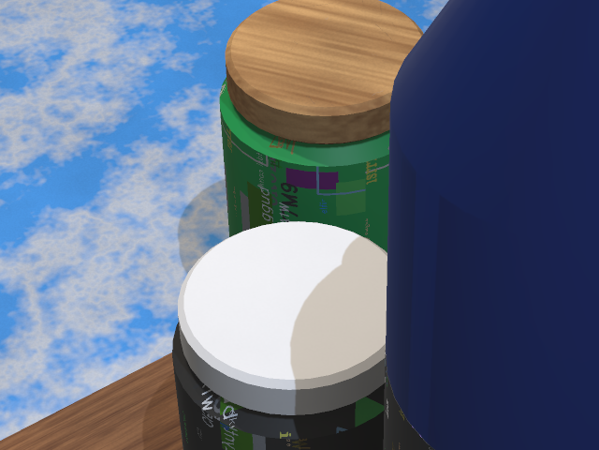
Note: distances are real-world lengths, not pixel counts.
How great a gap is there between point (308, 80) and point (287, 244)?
0.053m

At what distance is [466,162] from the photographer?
12.14 inches

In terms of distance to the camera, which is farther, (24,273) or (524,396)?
(24,273)

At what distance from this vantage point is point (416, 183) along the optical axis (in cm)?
32.1

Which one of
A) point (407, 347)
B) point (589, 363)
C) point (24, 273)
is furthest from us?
point (24, 273)

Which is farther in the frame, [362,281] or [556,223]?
[362,281]

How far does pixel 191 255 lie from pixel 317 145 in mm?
153

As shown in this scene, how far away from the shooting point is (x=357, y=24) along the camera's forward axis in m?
0.519

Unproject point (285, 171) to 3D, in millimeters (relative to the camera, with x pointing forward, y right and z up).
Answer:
(503, -4, 17)

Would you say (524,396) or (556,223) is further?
(524,396)

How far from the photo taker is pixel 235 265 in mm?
479

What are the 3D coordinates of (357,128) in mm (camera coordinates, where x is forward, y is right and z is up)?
(493, 18, 30)

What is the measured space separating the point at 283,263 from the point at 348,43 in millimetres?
80

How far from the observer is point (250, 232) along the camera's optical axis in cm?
49.0

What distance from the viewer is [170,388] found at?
1.923 feet

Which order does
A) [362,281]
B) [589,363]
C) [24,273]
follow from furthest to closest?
[24,273], [362,281], [589,363]

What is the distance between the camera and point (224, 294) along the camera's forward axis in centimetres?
47.0

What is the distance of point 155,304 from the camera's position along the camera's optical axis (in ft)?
2.030

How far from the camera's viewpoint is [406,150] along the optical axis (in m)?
0.322

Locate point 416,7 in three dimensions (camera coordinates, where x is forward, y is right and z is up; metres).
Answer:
(0.761, 0.057, 0.104)

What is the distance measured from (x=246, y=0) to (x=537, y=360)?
471mm

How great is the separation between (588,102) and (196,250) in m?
0.361

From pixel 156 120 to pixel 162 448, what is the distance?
18.7cm
